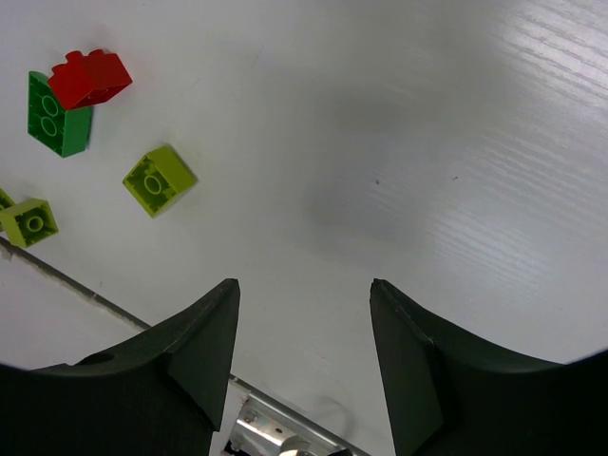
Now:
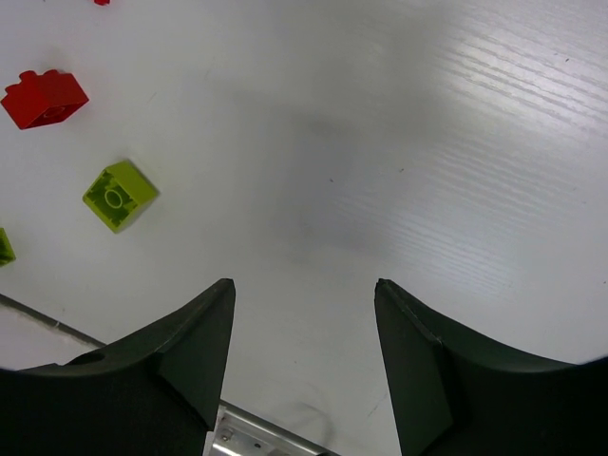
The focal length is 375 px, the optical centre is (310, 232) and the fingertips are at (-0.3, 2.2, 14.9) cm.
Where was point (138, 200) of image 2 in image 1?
[177, 188]
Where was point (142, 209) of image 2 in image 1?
[179, 196]
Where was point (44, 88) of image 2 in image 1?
[89, 69]
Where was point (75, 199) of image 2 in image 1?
[115, 181]
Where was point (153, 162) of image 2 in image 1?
[193, 149]
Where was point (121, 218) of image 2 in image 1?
[159, 204]
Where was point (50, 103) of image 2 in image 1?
[95, 84]
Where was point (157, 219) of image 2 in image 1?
[194, 206]
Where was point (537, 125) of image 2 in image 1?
out of view
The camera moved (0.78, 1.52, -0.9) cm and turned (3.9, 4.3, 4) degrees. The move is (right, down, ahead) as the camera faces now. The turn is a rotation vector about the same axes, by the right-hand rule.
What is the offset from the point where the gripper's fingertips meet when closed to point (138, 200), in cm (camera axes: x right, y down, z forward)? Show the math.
In image 1: (177, 188)
Lens distortion: small
Without the rotation = (177, 188) rotated by (-3.9, -4.3, -4) degrees = (143, 223)
Disparity in y = 223 - 200 = 23 px
Pixels from centre = 223 - 232 = -9 px
Depth = (focal length × move down - pixels from centre × move ahead) / disparity = (375 × 1.52 - (-9) × (-0.9)) / 23 = (570 - 8.1) / 23 = 561.9 / 23 = 24.4 cm
Right of the camera = (x - centre x) × depth / focal length = (138 - 310) × 24.4 / 375 = -11.2 cm
Down from the camera = (y - centre y) × depth / focal length = (200 - 232) × 24.4 / 375 = -2.1 cm
Offset = (right, down, depth) - fingertips = (-11.2, -2.1, 24.4) - (-0.3, 2.2, 14.9) = (-10.9, -4.3, 9.5) cm
Is that point where the fingertips would close? no
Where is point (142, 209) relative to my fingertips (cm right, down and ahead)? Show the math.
In image 1: (179, 196)
Lens distortion: small
Without the rotation = (179, 196) rotated by (-3.9, -4.3, -4) degrees = (146, 231)
Disparity in y = 231 - 209 = 22 px
Pixels from centre = 231 - 232 = -1 px
Depth = (focal length × move down - pixels from centre × move ahead) / disparity = (375 × 1.52 - (-1) × (-0.9)) / 22 = (570 - 0.9) / 22 = 569.1 / 22 = 25.9 cm
Right of the camera ≈ -11.8 cm
Down from the camera ≈ -1.6 cm
Offset = (right, down, depth) - fingertips = (-11.8, -1.6, 25.9) - (-0.3, 2.2, 14.9) = (-11.5, -3.8, 11.0) cm
Is that point where the fingertips would close? no
